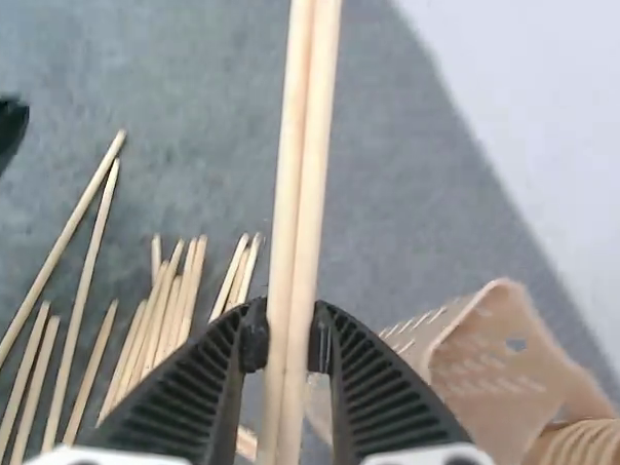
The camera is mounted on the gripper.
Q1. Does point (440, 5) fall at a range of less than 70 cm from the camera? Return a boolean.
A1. True

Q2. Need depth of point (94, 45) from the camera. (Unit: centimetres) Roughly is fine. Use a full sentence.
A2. The distance between the lens and point (94, 45) is 35 cm.

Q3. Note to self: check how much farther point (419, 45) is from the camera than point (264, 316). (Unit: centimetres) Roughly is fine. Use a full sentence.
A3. From the viewpoint, point (419, 45) is farther than point (264, 316) by approximately 36 cm.

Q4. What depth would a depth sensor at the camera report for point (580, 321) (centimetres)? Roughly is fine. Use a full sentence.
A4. The distance from the camera to point (580, 321) comes out to 44 cm.

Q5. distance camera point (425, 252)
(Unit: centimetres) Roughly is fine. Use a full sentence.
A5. Point (425, 252) lies at roughly 40 cm from the camera.

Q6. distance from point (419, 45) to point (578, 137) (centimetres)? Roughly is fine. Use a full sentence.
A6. The segment joining point (419, 45) and point (578, 137) has a length of 18 cm.

